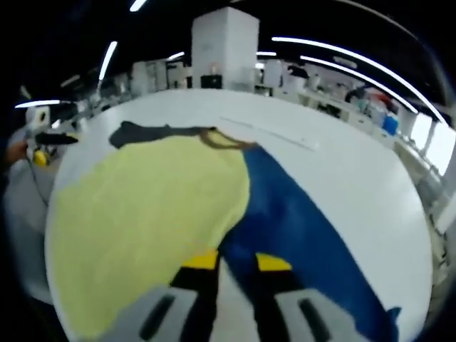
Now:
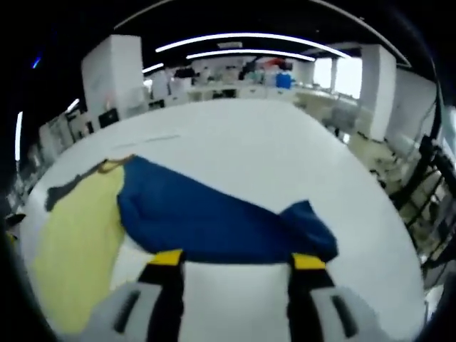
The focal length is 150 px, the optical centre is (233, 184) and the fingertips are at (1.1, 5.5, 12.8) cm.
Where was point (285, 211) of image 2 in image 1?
[389, 310]
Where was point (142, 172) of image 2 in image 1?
[268, 173]
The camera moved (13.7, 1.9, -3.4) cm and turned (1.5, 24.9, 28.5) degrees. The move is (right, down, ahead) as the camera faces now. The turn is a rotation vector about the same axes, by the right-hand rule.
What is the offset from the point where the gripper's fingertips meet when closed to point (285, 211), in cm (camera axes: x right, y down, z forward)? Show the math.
Match in image 1: (389, 310)
Lens distortion: too large to triangulate
Depth ≈ 15.6 cm
Right of the camera ≈ 5.7 cm
Down from the camera ≈ 2.9 cm
From the fingertips = (right, down, depth) - fingertips = (5.7, 2.9, 15.6) - (1.1, 5.5, 12.8) = (4.6, -2.6, 2.8) cm
Between the fingers? no
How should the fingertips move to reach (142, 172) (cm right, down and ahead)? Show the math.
Match in image 1: (268, 173)
Lens distortion: too large to triangulate
Depth ≈ 24.8 cm
Right of the camera ≈ -17.4 cm
Down from the camera ≈ -2.4 cm
From the fingertips = (right, down, depth) - fingertips = (-17.4, -2.4, 24.8) - (1.1, 5.5, 12.8) = (-18.5, -7.9, 12.0) cm
Between the fingers? no
